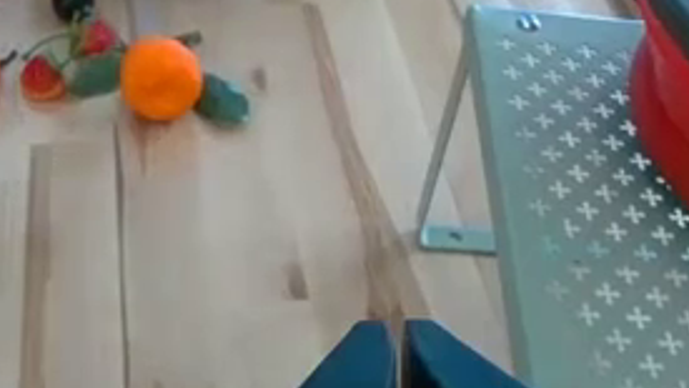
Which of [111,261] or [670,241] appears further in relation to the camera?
[111,261]

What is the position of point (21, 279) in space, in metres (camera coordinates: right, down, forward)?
(-0.150, 0.040, 0.374)

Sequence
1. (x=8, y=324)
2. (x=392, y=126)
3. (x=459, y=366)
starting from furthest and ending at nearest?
(x=392, y=126)
(x=8, y=324)
(x=459, y=366)

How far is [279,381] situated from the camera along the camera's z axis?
357mm

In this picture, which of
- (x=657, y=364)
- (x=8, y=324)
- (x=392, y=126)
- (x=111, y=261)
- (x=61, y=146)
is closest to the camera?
(x=657, y=364)

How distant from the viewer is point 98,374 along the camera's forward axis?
34.9cm

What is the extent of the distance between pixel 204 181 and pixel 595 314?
242mm

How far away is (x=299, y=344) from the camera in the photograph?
0.371 meters

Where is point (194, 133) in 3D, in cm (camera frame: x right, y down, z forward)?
(-8.2, -3.2, 44.5)

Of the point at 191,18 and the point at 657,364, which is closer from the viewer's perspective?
the point at 657,364

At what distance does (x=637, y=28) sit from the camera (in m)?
0.329

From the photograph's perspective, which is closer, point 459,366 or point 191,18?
point 459,366

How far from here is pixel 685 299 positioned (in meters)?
0.243

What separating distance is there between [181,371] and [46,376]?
57 millimetres

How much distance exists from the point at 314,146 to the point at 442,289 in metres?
0.110

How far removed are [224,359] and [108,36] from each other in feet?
0.713

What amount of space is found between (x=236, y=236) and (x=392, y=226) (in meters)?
0.080

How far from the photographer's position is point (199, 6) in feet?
1.693

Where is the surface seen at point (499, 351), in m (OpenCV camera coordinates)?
(0.073, 0.074, 0.380)

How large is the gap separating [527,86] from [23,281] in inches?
9.49

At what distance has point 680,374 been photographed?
226 mm

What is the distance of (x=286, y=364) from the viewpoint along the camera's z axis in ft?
1.192

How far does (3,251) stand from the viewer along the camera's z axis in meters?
0.382
